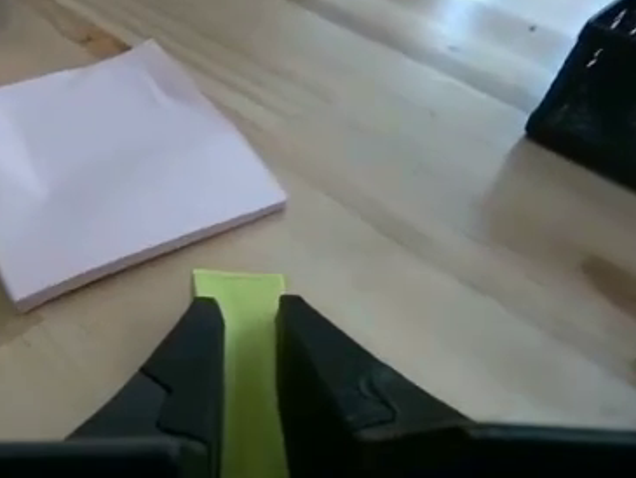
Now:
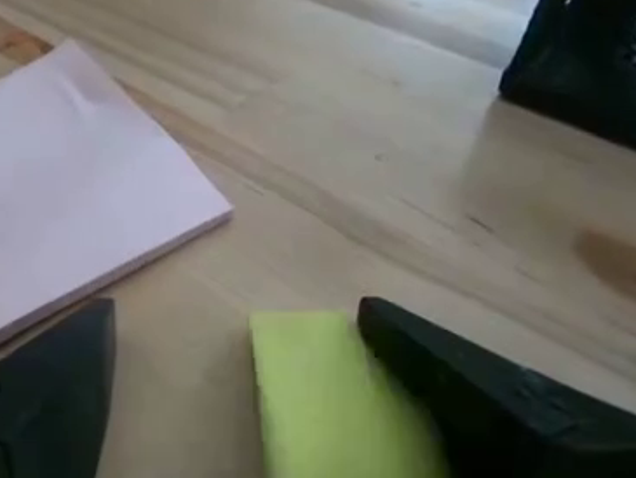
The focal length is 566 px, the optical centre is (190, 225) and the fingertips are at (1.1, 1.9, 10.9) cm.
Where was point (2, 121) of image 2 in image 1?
[89, 103]
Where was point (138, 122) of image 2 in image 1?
[210, 119]
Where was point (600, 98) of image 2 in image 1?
[615, 148]
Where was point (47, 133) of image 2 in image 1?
[129, 118]
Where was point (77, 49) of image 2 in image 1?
[158, 49]
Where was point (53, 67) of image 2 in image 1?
[134, 62]
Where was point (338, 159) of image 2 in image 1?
[380, 171]
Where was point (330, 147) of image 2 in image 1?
[372, 160]
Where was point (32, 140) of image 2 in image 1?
[115, 122]
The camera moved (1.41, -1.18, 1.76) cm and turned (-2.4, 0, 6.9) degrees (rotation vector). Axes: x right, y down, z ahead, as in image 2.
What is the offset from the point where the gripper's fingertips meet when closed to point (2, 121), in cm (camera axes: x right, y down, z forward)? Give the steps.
Match in image 1: (89, 103)
Lens distortion: small
Corrected for the turn = (89, 103) rotated by (2.4, 0, -6.9) degrees = (73, 91)
Disparity in x = 73 - 2 = 71 px
Pixels from centre = 73 - 190 = -117 px
Depth = (focal length * move right - pixels from centre * move ahead) / disparity = (566 * 1.41 - (-117) * 1.76) / 71 = (798.06 - (-205.92)) / 71 = 1003.98 / 71 = 14.1 cm
Right of the camera = (x - centre x) * depth / focal length = (2 - 190) * 14.1 / 566 = -4.7 cm
Down from the camera = (y - centre y) * depth / focal length = (121 - 225) * 14.1 / 566 = -2.6 cm
Offset = (right, down, depth) - fingertips = (-4.7, -2.6, 14.1) - (1.1, 1.9, 10.9) = (-5.8, -4.5, 3.2) cm
If I closed now, would that point be between the fingertips? no
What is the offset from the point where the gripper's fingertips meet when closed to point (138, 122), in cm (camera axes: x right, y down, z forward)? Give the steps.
Match in image 1: (210, 119)
Lens distortion: small
Corrected for the turn = (210, 119) rotated by (2.4, 0, -6.9) degrees = (196, 93)
Disparity in x = 196 - 138 = 58 px
Pixels from centre = 196 - 190 = 6 px
Depth = (focal length * move right - pixels from centre * move ahead) / disparity = (566 * 1.41 - 6 * 1.76) / 58 = (798.06 - 10.56) / 58 = 787.5 / 58 = 13.6 cm
Right of the camera = (x - centre x) * depth / focal length = (138 - 190) * 13.6 / 566 = -1.2 cm
Down from the camera = (y - centre y) * depth / focal length = (122 - 225) * 13.6 / 566 = -2.5 cm
Offset = (right, down, depth) - fingertips = (-1.2, -2.5, 13.6) - (1.1, 1.9, 10.9) = (-2.3, -4.4, 2.7) cm
If I closed now, would that point be between the fingertips? no
